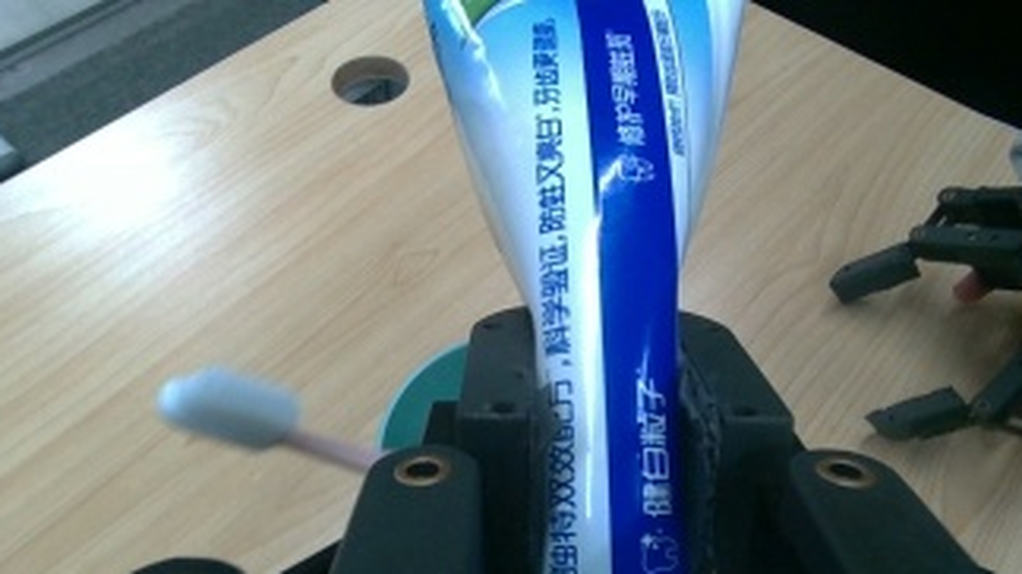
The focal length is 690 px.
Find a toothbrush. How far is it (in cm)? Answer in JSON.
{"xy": [238, 414], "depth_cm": 15.0}
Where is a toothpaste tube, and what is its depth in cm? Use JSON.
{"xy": [600, 316], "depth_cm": 9.5}
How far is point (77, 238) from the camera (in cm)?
36.2
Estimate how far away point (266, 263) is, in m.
0.359
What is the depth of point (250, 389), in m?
0.153
